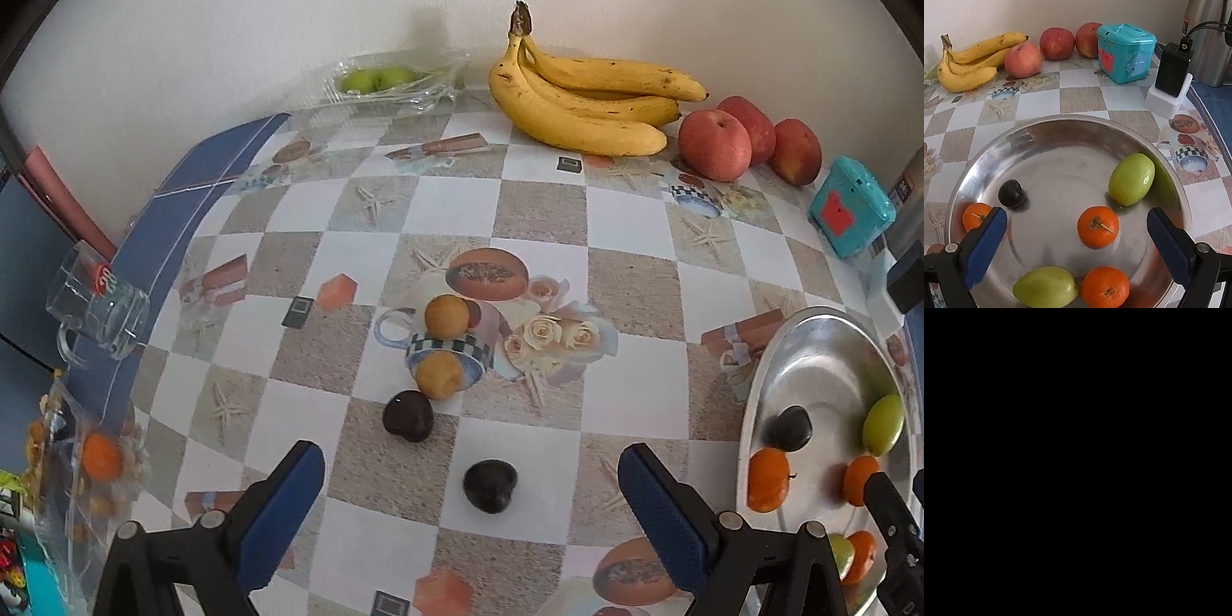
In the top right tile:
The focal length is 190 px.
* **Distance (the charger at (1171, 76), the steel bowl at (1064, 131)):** 15.6 centimeters.
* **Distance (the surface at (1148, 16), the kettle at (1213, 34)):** 18.1 centimeters.
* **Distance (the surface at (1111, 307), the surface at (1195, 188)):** 15.6 centimeters.
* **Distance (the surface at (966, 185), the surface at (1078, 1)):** 42.2 centimeters.
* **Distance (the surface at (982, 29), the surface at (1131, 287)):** 55.0 centimeters.
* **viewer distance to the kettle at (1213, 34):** 22.4 centimeters.
